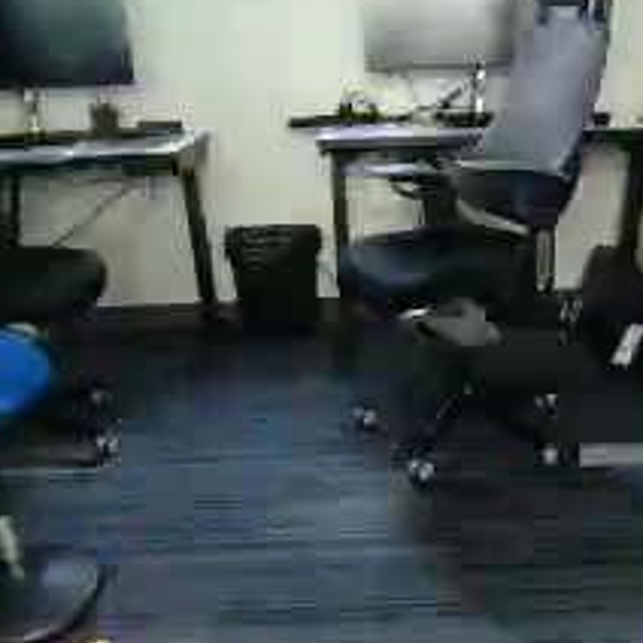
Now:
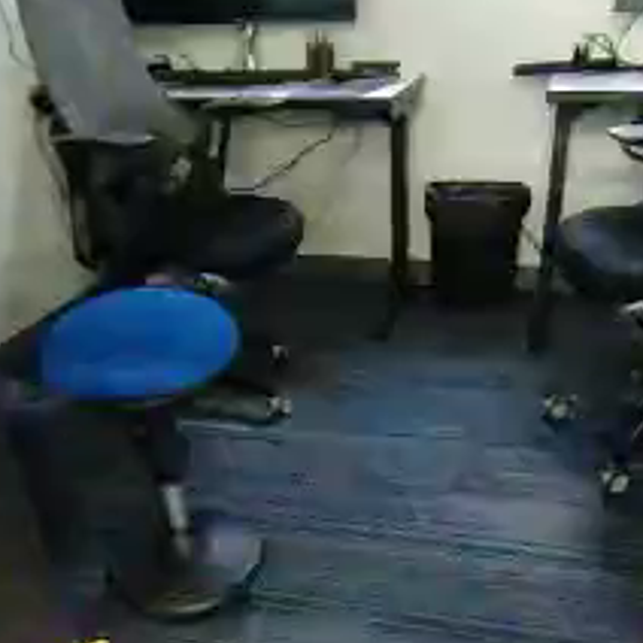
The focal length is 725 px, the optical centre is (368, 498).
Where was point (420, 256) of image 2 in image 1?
[226, 298]
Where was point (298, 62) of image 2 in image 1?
[82, 123]
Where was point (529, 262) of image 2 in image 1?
[329, 294]
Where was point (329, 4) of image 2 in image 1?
[105, 71]
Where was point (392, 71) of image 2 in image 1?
[176, 129]
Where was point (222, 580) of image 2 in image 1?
[64, 606]
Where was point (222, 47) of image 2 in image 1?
[3, 112]
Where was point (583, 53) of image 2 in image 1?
[347, 107]
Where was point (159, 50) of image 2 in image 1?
out of view
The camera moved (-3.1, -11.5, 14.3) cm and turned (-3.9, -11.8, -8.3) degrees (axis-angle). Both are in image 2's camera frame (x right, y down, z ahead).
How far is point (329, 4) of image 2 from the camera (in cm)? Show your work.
Match in image 1: (105, 71)
Lens distortion: small
With the camera's turn undone = (105, 71) rotated by (3.9, 11.8, 8.3) degrees = (323, -1)
Shift in x = 323 - 329 = -6 px, too small to triangulate
Depth by eye ≈ 230.9 cm
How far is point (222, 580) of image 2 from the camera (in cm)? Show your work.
Match in image 1: (64, 606)
Lens distortion: small
With the camera's turn undone = (64, 606) rotated by (3.9, 11.8, 8.3) degrees = (221, 519)
Shift in y = 519 - 580 = -61 px
Pixels from centre = 519 - 498 = 21 px
Depth = (focal length · move down - pixels from centre · move ahead) / shift = (725 · (-11.5) - 21 · 14.3) / (-61) = (-8337.5 - 300.3) / (-61) = -8637.8 / (-61) = 141.6 cm
